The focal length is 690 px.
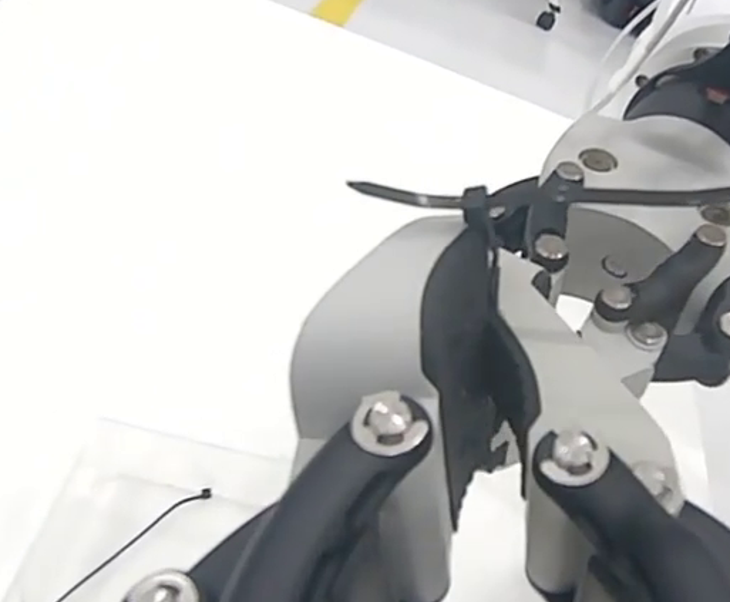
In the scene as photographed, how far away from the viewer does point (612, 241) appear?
18.0 centimetres

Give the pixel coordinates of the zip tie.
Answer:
(478, 207)

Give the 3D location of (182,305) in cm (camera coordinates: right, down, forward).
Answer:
(-10.4, 0.2, 41.5)

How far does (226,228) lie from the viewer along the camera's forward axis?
1.514 feet

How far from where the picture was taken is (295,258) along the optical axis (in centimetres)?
45.9

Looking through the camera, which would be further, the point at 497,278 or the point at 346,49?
the point at 346,49

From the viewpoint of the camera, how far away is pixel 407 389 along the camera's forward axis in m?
0.103

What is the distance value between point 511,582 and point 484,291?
0.899 ft

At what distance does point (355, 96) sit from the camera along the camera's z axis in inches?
23.66

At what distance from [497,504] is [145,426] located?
18.8cm

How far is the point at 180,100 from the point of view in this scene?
537 mm

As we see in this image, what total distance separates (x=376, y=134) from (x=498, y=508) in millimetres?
330

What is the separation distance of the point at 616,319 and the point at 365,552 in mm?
103

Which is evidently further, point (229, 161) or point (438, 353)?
point (229, 161)

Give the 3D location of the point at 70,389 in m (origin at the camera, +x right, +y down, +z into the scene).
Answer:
(-0.146, 0.044, 0.365)

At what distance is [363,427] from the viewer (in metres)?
0.092

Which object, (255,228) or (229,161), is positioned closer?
(255,228)

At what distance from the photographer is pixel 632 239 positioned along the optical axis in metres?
0.177
